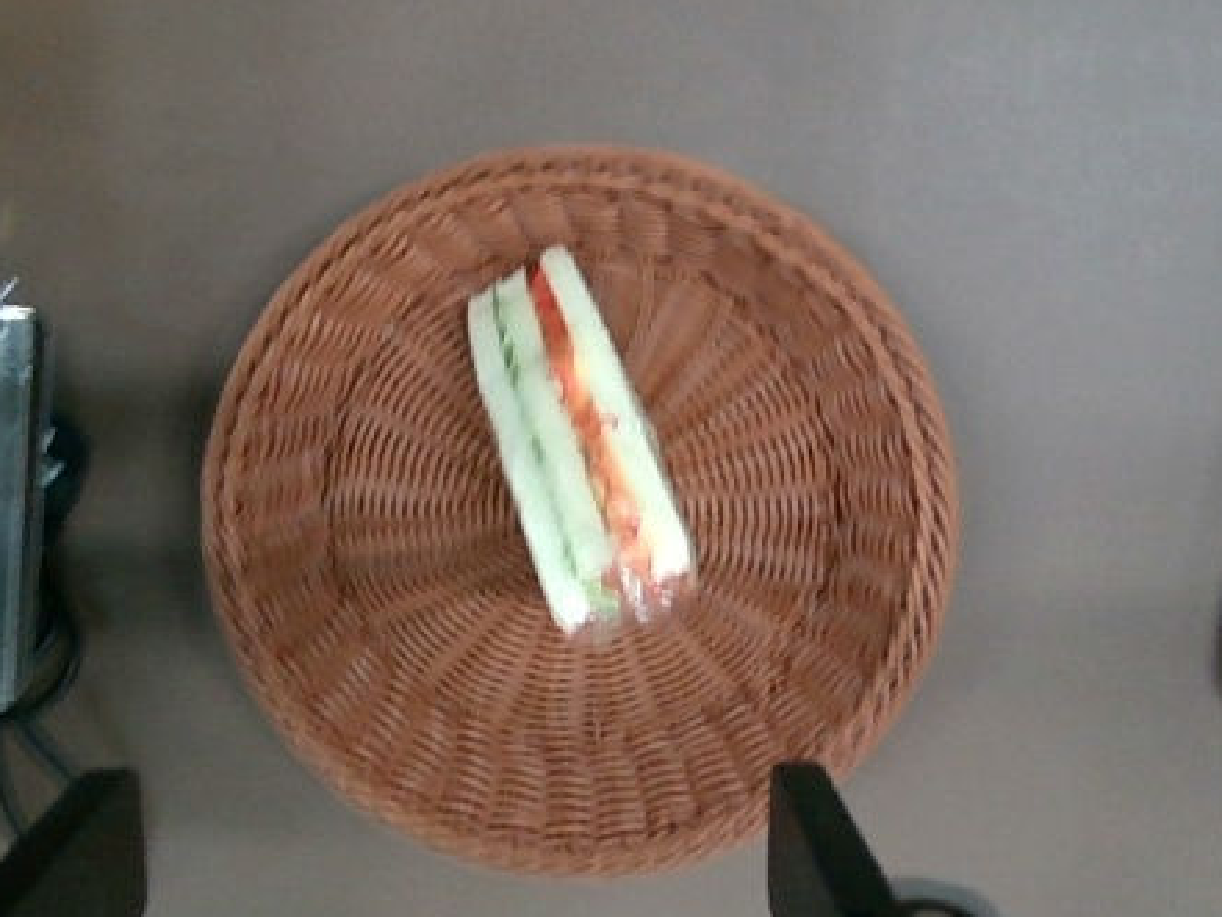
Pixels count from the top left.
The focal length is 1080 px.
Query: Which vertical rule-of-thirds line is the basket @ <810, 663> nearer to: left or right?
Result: Right.
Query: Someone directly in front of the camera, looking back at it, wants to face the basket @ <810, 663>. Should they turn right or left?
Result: Left.
